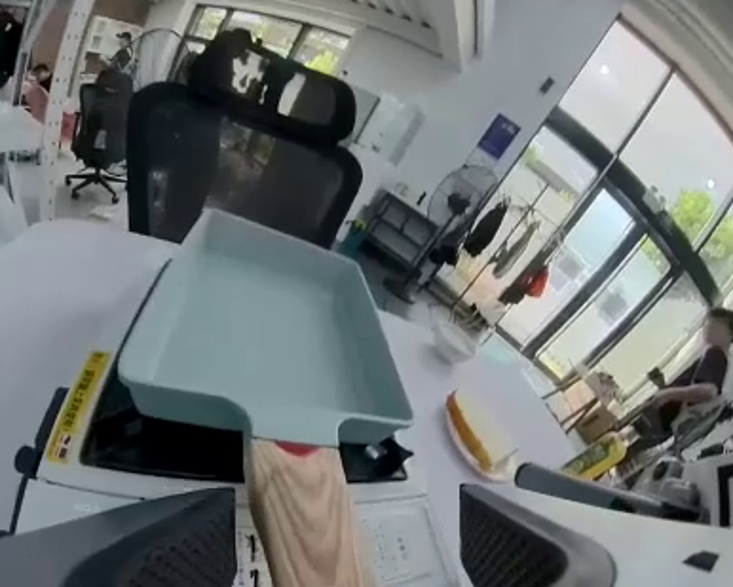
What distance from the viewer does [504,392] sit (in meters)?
0.599

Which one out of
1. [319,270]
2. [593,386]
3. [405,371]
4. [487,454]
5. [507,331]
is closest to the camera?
[319,270]

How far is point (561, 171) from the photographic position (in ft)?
9.803

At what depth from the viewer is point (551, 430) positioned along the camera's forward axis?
0.581m

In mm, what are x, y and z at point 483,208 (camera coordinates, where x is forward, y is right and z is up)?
(3226, 1346, 1025)

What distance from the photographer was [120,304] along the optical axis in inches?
10.61

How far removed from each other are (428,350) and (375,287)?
2.146 metres

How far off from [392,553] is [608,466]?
19.28 inches

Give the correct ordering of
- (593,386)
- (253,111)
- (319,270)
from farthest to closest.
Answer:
(593,386) > (253,111) > (319,270)

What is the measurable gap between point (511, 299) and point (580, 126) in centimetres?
225.3

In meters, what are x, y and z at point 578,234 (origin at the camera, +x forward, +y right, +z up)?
(3.098, 2.576, 0.811)

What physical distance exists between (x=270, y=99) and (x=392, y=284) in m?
2.504

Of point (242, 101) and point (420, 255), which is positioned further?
point (420, 255)

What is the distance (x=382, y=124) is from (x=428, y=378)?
10.409 feet

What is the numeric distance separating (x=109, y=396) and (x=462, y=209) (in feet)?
9.420

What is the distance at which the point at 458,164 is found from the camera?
3112 mm

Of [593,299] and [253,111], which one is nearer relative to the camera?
[253,111]

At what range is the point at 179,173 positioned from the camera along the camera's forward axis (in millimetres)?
488

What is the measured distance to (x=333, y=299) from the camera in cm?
30.1

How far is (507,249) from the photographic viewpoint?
2.954 metres

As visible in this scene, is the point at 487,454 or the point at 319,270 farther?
the point at 487,454

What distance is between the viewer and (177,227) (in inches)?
20.31

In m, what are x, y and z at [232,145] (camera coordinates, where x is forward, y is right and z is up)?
(0.535, -0.266, 0.308)
